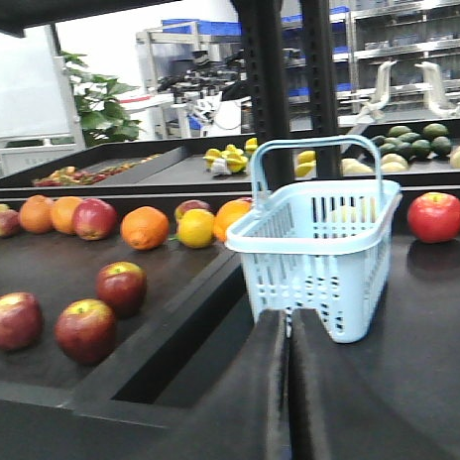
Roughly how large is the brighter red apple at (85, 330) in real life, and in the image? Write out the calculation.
True size ≈ 8.3 cm
Endpoints: (85, 298), (85, 364)
Size in pixels = 364 - 298 = 66 px
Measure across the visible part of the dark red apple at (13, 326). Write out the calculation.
True size ≈ 7.9 cm
Endpoints: (5, 294), (20, 348)
Size in pixels = √((20 - 5)² + (348 - 294)²) = 56 px
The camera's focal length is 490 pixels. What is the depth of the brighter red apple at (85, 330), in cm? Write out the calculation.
Depth = focal length · true size / size in pixels = 490 · 8.3 / 66 = 61.6 cm
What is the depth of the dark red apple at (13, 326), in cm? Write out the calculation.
Depth = focal length · true size / size in pixels = 490 · 7.9 / 56 = 69.1 cm
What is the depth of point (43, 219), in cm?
123.7
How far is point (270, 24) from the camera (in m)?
1.041
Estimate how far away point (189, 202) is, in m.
1.095
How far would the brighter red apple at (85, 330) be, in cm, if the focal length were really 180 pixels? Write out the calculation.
Depth = focal length · true size / size in pixels = 180 · 8.3 / 66 = 22.6 cm
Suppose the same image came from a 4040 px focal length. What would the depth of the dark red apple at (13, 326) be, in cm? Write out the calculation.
Depth = focal length · true size / size in pixels = 4040 · 7.9 / 56 = 569.9 cm
